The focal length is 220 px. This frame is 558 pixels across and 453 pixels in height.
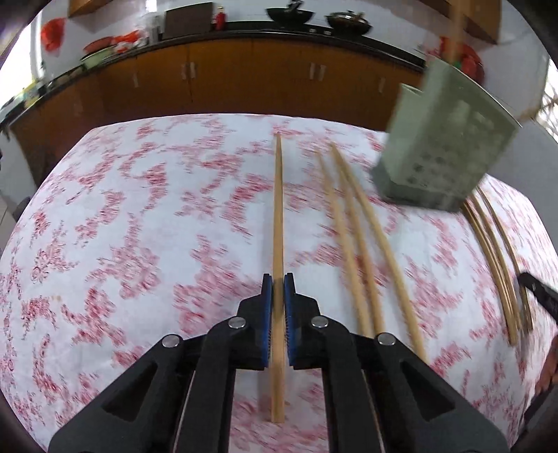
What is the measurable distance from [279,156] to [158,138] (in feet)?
0.525

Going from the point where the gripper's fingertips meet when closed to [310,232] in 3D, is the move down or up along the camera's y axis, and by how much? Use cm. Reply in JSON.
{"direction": "up", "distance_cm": 3.0}

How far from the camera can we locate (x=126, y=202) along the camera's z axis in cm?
16.2

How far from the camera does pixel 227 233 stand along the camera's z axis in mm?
152

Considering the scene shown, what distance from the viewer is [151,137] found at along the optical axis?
0.231 meters

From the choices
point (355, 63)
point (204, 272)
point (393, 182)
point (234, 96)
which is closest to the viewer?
point (204, 272)

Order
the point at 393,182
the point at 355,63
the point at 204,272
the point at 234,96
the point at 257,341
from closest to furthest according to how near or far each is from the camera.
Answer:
the point at 257,341
the point at 204,272
the point at 393,182
the point at 355,63
the point at 234,96

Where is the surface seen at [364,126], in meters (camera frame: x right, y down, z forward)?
(0.585, -0.676, 1.257)

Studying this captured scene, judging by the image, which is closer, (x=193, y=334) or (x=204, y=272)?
(x=193, y=334)

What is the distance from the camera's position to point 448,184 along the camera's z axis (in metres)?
0.167

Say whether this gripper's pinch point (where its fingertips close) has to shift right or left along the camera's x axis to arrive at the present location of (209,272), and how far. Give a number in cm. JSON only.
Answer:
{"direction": "left", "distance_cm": 4.4}

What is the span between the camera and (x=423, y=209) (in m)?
0.191

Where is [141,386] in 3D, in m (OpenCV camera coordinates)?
(-0.044, 0.052, 0.044)

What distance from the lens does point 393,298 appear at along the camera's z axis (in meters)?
0.129

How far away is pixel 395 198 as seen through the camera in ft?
0.625

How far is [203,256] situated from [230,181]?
0.259ft

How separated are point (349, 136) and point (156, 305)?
286 mm

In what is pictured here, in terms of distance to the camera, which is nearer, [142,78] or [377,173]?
[377,173]

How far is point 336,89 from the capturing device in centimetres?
107.6

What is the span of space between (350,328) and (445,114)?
6.66 inches

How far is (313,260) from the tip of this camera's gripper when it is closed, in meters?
0.030

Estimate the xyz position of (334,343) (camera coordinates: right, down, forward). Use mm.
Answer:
(20, 41, 66)

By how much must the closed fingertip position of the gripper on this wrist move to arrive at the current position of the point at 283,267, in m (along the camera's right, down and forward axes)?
(0.004, -0.008, 0.009)

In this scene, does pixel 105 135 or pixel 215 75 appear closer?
pixel 105 135

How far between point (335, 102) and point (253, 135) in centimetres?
118.9

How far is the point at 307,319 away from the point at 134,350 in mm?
106

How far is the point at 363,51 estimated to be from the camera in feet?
2.795
